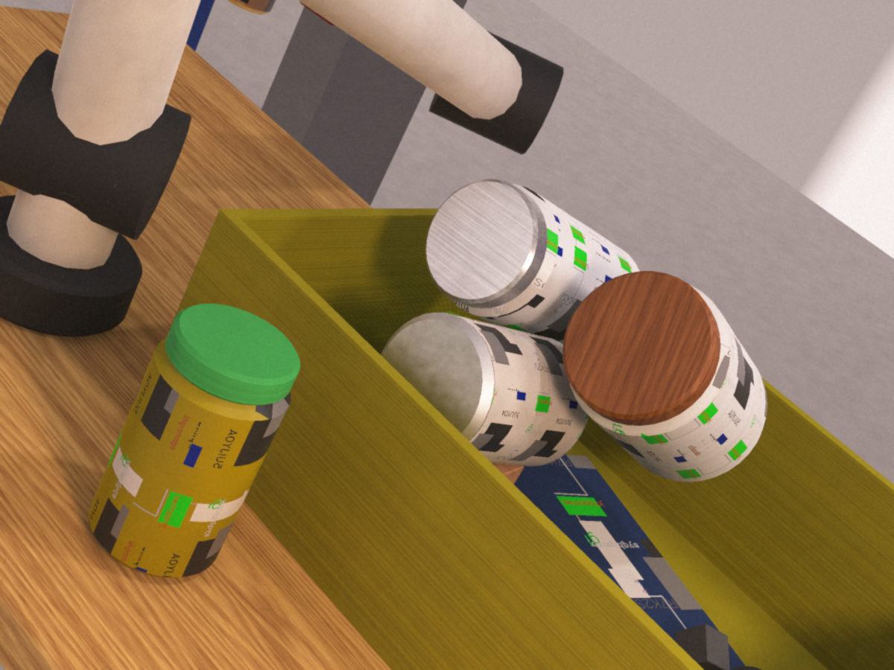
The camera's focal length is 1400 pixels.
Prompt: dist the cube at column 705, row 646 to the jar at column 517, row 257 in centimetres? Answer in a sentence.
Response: The cube at column 705, row 646 and the jar at column 517, row 257 are 22.9 centimeters apart.

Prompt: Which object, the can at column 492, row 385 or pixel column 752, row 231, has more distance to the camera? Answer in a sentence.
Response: Out of the can at column 492, row 385 and pixel column 752, row 231, the one further from the camera is pixel column 752, row 231.

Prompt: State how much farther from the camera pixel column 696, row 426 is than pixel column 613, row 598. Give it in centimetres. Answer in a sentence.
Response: Pixel column 696, row 426 is farther from the camera than pixel column 613, row 598 by 12.2 centimeters.

